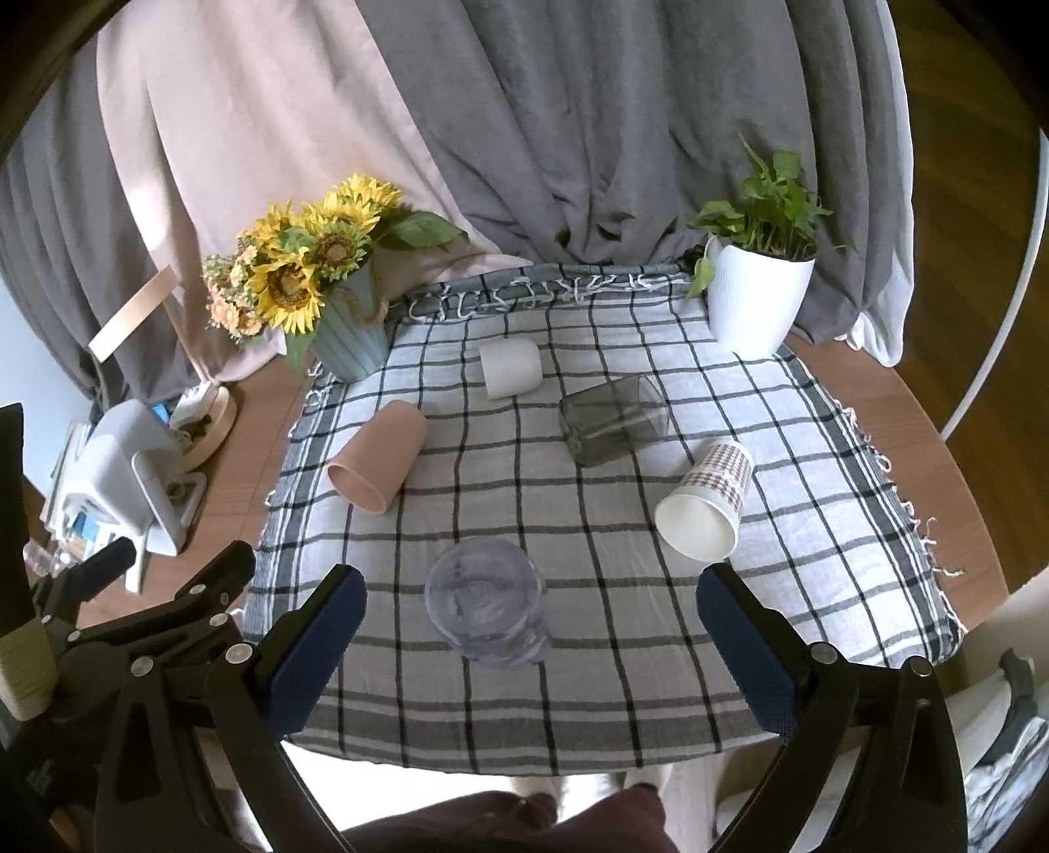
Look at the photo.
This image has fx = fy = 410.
Prompt: Of the white cup at column 511, row 367 and the patterned paper cup at column 709, row 501, how many sit further right in the photo than the patterned paper cup at column 709, row 501: one or none?
A. none
B. one
Response: A

Prompt: If the patterned paper cup at column 709, row 501 were nudged slightly to the left from the camera's view, would the patterned paper cup at column 709, row 501 and the pink cup at column 376, row 463 end up further apart or closer together?
A. further apart
B. closer together
Response: B

Prompt: If a horizontal line sweeps up the photo from its bottom edge, which would it touch first, the patterned paper cup at column 709, row 501 or the white cup at column 511, row 367?
A. the patterned paper cup
B. the white cup
Response: A

